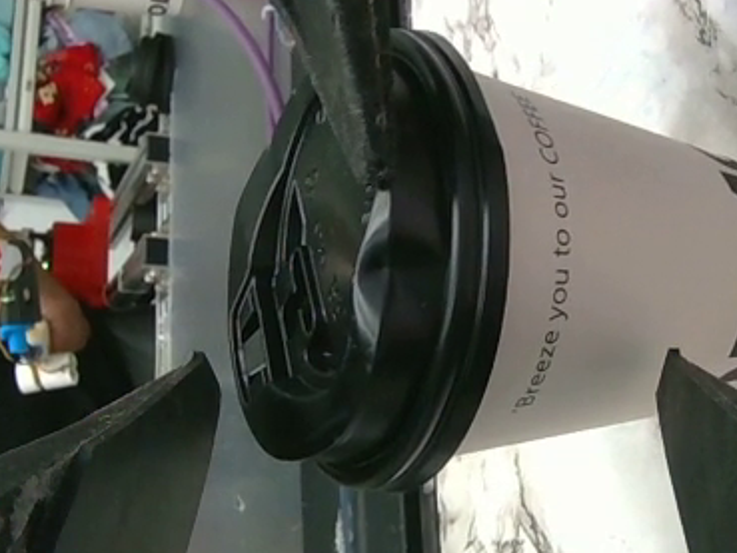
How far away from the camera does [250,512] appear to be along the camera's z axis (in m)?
0.569

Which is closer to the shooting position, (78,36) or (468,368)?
(468,368)

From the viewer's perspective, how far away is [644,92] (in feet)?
0.773

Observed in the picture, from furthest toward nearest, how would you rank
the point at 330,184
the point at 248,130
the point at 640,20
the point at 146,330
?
1. the point at 146,330
2. the point at 248,130
3. the point at 640,20
4. the point at 330,184

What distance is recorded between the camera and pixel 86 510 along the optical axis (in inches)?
4.11

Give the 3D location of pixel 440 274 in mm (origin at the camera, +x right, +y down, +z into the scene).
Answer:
(11, 0, 123)

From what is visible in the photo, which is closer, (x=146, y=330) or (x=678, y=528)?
(x=678, y=528)

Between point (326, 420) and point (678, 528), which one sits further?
point (678, 528)

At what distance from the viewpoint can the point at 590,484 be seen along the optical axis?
250mm

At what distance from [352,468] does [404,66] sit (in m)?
0.073

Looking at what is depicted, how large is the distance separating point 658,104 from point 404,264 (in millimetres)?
146

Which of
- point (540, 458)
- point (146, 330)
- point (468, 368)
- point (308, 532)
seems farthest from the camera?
point (146, 330)

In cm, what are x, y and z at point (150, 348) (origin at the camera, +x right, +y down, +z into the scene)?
(-26.1, 8.8, 99.0)

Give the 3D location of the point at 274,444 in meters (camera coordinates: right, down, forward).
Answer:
(-0.017, 0.032, 0.150)

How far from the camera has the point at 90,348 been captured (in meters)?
1.039

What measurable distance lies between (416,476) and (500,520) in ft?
0.567

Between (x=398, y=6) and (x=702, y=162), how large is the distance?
0.868 feet

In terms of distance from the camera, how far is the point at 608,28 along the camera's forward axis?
253 millimetres

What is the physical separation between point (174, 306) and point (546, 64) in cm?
61.2

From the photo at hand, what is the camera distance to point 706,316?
152 mm

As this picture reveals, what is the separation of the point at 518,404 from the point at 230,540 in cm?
51.8

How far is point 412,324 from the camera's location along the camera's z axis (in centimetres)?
12.2

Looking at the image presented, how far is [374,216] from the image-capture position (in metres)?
0.125
